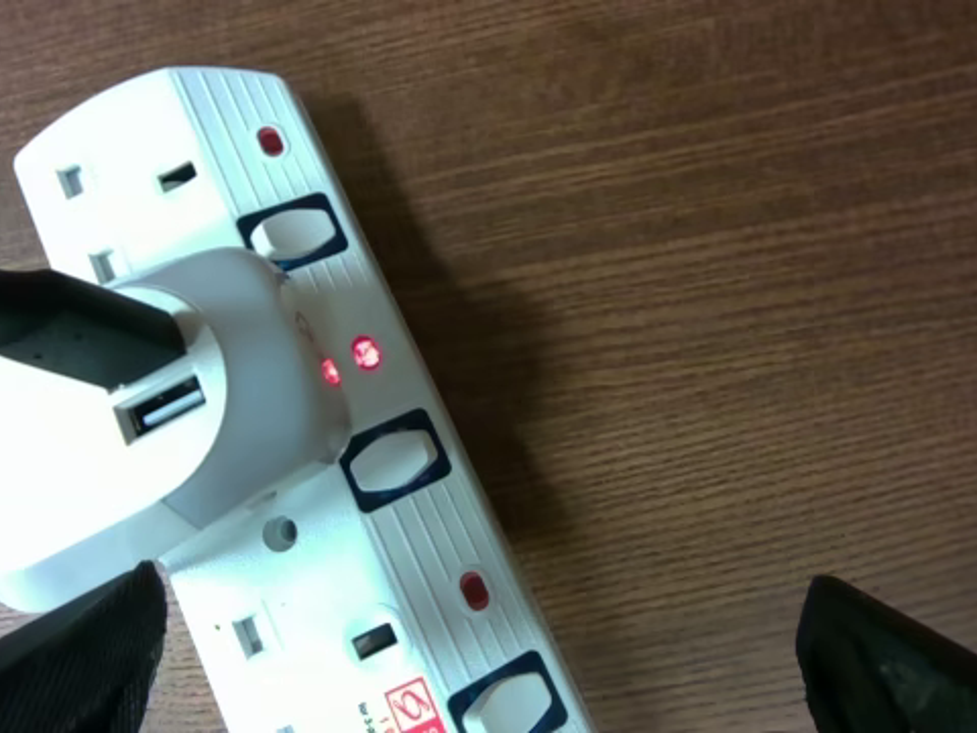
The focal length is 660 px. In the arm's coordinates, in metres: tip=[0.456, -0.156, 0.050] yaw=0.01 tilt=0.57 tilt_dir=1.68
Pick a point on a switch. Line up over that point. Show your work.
Switch: at (399, 455)
Going straight down, the gripper lands at: (495, 563)
Gap right in the image ≈ -0.020 m
Gap up in the image ≈ 0.021 m
Image right, in the arm's axes = (cos(yaw), sin(yaw)) = (cos(0.01), sin(0.01)) = (1.000, 0.010)
Image up, in the arm's axes = (-sin(yaw), cos(yaw)) = (-0.010, 1.000)
Move = gap right × image right + gap up × image up = -0.020 × (1.000, 0.010) + 0.021 × (-0.010, 1.000) = (-0.020, 0.021) m
New position = tip + move = (0.456, -0.156) + (-0.020, 0.021) = (0.436, -0.135) m
Distance to move = √((-0.020)² + 0.021²) = 0.029 m
Already lined up (within 0.02 m)? 0.029 ≥ 0.02, so no
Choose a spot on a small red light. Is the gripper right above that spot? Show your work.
Small red light: at (269, 135)
Going straight down, the gripper lands at: (495, 563)
Gap right in the image ≈ -0.052 m
Gap up in the image ≈ 0.094 m
Image right, in the arm's axes = (cos(yaw), sin(yaw)) = (cos(0.01), sin(0.01)) = (1.000, 0.010)
Image up, in the arm's axes = (-sin(yaw), cos(yaw)) = (-0.010, 1.000)
Move = gap right × image right + gap up × image up = -0.052 × (1.000, 0.010) + 0.094 × (-0.010, 1.000) = (-0.053, 0.093) m
New position = tip + move = (0.456, -0.156) + (-0.053, 0.093) = (0.403, -0.063) m
Distance to move = √((-0.053)² + 0.093²) = 0.107 m
Lined up (within 0.02 m)? 0.107 ≥ 0.02, so no
